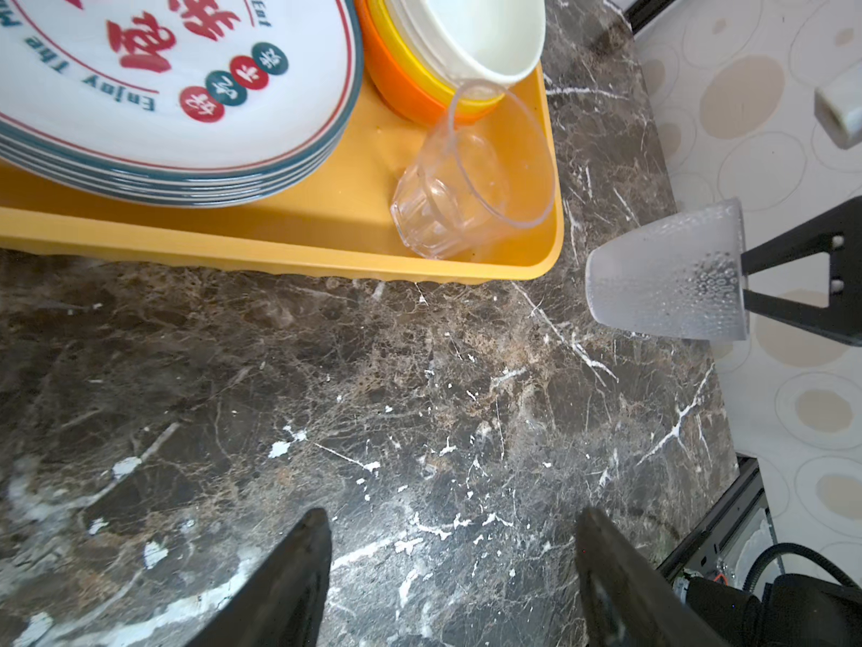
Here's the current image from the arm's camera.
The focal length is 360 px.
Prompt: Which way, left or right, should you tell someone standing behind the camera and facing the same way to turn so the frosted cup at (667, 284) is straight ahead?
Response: Right.

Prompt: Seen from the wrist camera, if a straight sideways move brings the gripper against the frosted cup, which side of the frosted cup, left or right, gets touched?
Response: Left.

